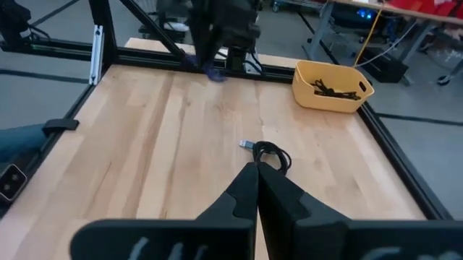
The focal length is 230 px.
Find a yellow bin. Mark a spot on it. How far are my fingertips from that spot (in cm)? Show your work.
Where the fingertips would meet: at (255, 170), depth ≈ 10.9 cm
Yellow bin: at (343, 79), depth ≈ 69.9 cm
Forward = object depth − fingertip depth = 69.9 − 10.9 = 59.0 cm
Right of the fingertips ≈ 32.3 cm
Down from the fingertips ≈ -17.4 cm
Distance = √(forward² + right² + down²) = √(59.0² + 32.3² + (-17.4)²) = 69.5 cm
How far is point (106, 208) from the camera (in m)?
0.366
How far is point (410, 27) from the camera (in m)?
2.815
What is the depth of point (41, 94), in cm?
172.9
